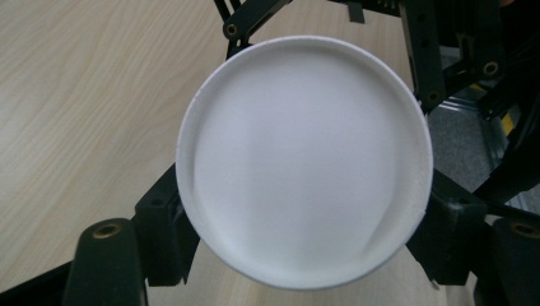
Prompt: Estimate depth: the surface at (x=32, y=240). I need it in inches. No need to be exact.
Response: It's roughly 7 inches from the lens.

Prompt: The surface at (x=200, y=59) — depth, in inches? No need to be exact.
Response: Estimated at 12 inches.

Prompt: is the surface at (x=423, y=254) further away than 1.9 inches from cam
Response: Yes

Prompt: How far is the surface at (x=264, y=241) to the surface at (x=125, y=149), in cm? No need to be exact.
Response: roughly 20 centimetres

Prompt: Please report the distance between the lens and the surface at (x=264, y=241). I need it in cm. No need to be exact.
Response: Estimated at 8 centimetres.

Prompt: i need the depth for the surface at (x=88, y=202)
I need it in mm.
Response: About 204 millimetres.

